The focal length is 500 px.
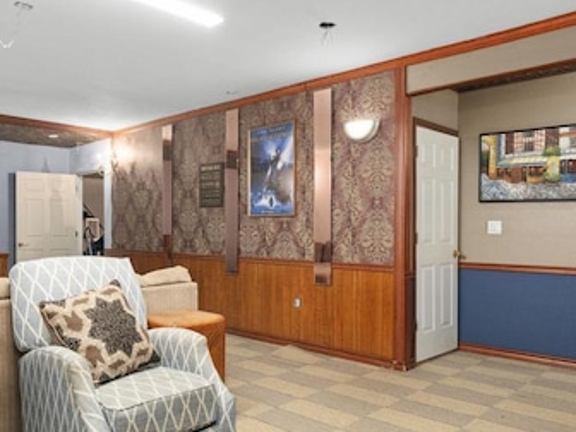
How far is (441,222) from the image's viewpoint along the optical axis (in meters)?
4.70

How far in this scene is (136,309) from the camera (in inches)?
105

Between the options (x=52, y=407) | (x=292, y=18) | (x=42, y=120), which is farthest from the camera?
(x=42, y=120)

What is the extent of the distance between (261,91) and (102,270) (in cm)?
300

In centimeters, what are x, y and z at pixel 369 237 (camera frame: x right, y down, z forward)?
(66, 18, 435)

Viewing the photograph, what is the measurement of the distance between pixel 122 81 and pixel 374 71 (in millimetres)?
2277

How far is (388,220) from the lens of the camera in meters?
4.24

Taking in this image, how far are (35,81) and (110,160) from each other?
250 cm

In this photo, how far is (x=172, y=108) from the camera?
5.71 meters

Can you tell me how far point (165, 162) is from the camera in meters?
6.10

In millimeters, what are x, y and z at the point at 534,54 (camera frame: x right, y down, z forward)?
(1616, -1080, 3593)

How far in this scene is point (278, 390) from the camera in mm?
3548

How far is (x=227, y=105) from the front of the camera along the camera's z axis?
17.9ft

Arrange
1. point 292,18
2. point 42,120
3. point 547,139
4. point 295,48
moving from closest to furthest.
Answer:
point 292,18 < point 295,48 < point 547,139 < point 42,120

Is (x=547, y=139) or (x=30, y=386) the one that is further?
(x=547, y=139)

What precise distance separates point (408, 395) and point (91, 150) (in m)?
5.79

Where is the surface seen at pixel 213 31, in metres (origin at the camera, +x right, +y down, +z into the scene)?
(-0.53, -1.27, 3.47)

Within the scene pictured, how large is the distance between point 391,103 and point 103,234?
4.69 m

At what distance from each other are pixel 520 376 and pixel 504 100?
2.37 meters

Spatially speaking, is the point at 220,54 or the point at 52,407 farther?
the point at 220,54

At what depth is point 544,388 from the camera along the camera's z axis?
3.81 meters

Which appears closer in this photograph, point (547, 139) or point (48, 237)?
point (547, 139)

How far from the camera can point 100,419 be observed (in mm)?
1829
